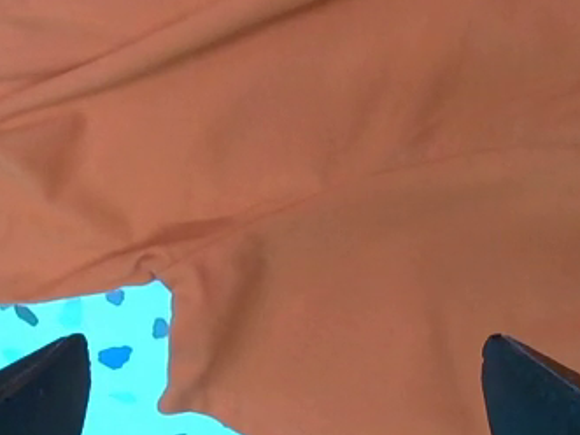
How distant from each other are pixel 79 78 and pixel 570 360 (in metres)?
0.219

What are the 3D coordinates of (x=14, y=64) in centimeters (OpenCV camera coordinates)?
(-11.2, -6.2, 28.5)

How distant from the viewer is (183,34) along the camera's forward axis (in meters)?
0.260

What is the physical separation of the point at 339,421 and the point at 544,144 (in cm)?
14.0

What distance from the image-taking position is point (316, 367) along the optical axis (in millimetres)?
285

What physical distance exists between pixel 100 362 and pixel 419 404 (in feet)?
0.483

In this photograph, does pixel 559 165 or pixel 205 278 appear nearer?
pixel 559 165

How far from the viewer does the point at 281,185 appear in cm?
26.7

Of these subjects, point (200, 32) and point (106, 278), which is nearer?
point (200, 32)

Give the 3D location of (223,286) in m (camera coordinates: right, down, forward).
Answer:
(-0.027, 0.029, 0.284)

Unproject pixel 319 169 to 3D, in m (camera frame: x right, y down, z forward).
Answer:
(0.011, -0.018, 0.261)

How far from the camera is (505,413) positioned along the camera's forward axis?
0.429 ft

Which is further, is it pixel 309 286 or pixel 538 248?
pixel 309 286

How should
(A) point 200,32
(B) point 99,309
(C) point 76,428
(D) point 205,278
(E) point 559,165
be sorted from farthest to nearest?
1. (B) point 99,309
2. (D) point 205,278
3. (A) point 200,32
4. (E) point 559,165
5. (C) point 76,428

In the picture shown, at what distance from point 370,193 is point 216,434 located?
13.6 centimetres

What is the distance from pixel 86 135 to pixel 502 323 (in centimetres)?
18.1

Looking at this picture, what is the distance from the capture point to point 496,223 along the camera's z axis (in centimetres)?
24.7

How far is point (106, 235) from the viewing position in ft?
0.973

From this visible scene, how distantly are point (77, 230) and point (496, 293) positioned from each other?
0.578 feet

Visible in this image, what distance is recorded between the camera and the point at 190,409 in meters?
0.309

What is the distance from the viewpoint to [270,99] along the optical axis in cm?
25.8

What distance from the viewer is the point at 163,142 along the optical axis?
27.6cm

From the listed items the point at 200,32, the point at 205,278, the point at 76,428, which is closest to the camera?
the point at 76,428
